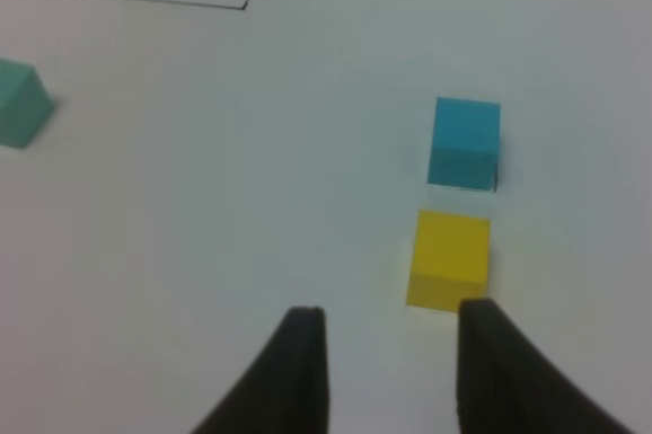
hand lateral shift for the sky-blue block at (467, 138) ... 0.06 m right.
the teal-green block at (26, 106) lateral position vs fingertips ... 0.22 m left.
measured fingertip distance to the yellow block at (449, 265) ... 0.25 m.
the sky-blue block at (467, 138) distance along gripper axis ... 0.29 m.
